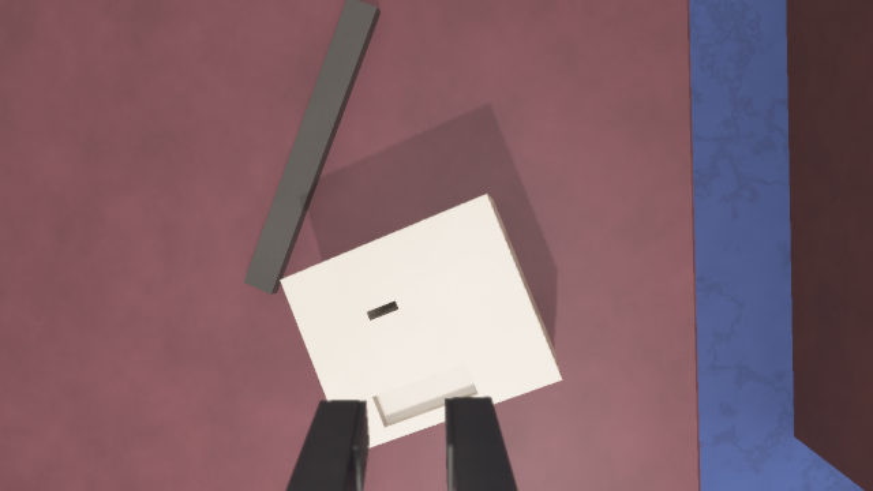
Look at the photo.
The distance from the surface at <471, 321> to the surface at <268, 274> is 16.5 centimeters.
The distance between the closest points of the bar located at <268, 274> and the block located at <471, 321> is 2.7 centimeters.
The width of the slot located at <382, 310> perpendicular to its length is 0.5 centimeters.
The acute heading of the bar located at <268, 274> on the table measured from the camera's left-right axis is 68 deg.
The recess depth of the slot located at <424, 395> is 0.7 centimeters.
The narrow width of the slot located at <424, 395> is 1.9 centimeters.
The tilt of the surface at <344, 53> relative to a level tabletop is 0 deg.
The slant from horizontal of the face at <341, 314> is 0 deg.
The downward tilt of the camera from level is 81 deg.
